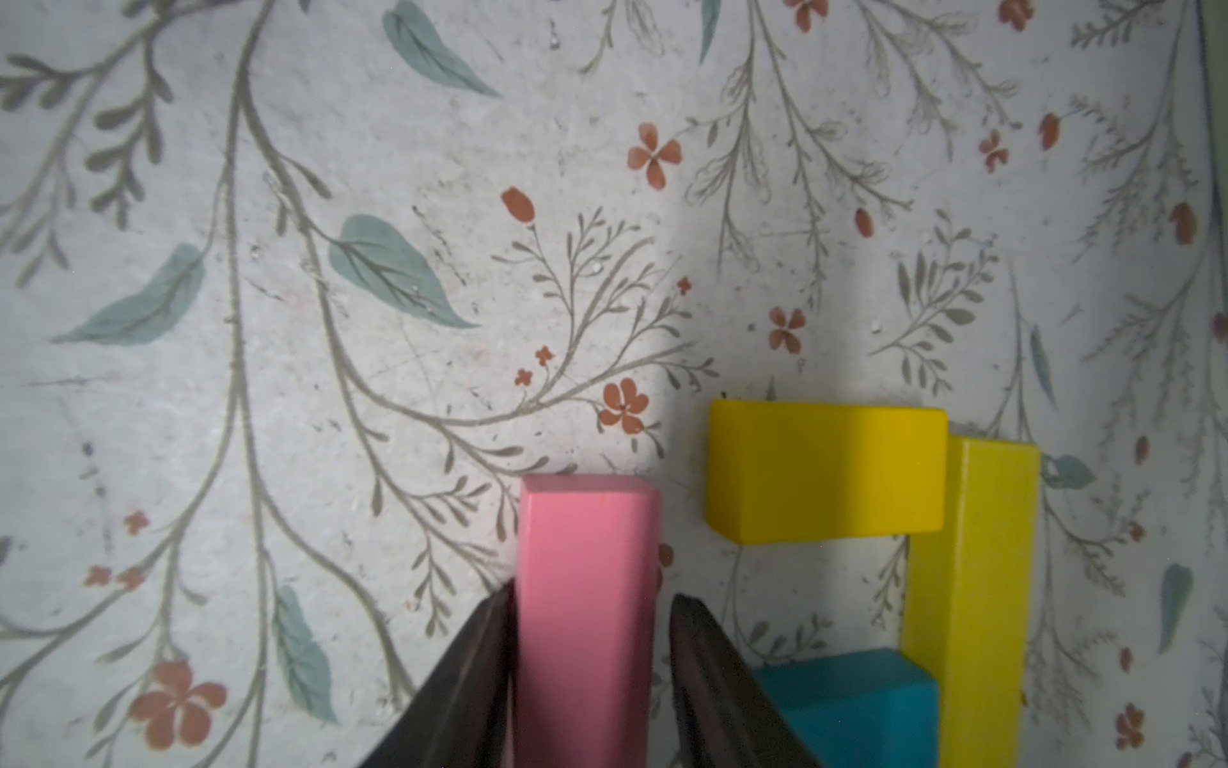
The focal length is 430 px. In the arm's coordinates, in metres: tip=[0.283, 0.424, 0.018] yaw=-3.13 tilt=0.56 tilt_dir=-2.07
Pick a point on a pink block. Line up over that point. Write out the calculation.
Pink block: at (584, 532)
Going straight down, the gripper lands at: (599, 621)
Offset right in the picture ≈ -0.007 m
Offset up in the picture ≈ 0.022 m
Picture right, in the arm's axes = (cos(yaw), sin(yaw)) = (cos(-3.13), sin(-3.13)) = (-1.000, -0.012)
Picture up, in the arm's axes = (-sin(yaw), cos(yaw)) = (0.012, -1.000)
Move = offset right · picture right + offset up · picture up = -0.007 · (-1.000, -0.012) + 0.022 · (0.012, -1.000) = (0.007, -0.022) m
Target = tip + move = (0.283, 0.424) + (0.007, -0.022) = (0.290, 0.402) m
Distance to move = √(0.007² + (-0.022)²) = 0.023 m
Lined up before the move (within 0.02 m)? 0.023 ≥ 0.02, so no
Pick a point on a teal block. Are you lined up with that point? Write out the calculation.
Teal block: at (856, 704)
Going straight down, the gripper lands at: (599, 621)
Offset right in the picture ≈ 0.064 m
Offset up in the picture ≈ -0.024 m
Picture right, in the arm's axes = (cos(yaw), sin(yaw)) = (cos(-3.13), sin(-3.13)) = (-1.000, -0.012)
Picture up, in the arm's axes = (-sin(yaw), cos(yaw)) = (0.012, -1.000)
Move = offset right · picture right + offset up · picture up = 0.064 · (-1.000, -0.012) + (-0.024) · (0.012, -1.000) = (-0.064, 0.023) m
Target = tip + move = (0.283, 0.424) + (-0.064, 0.023) = (0.219, 0.447) m
Distance to move = √((-0.064)² + 0.023²) = 0.068 m
Lined up (within 0.02 m)? 0.068 ≥ 0.02, so no
